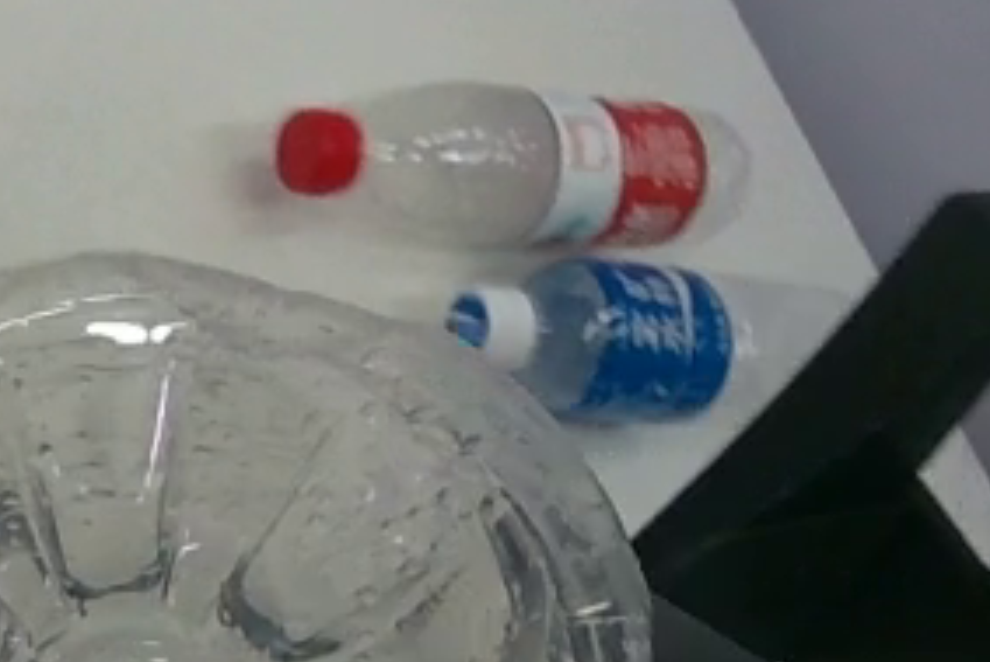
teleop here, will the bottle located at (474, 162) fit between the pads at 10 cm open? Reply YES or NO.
YES
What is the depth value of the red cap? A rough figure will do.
49 cm
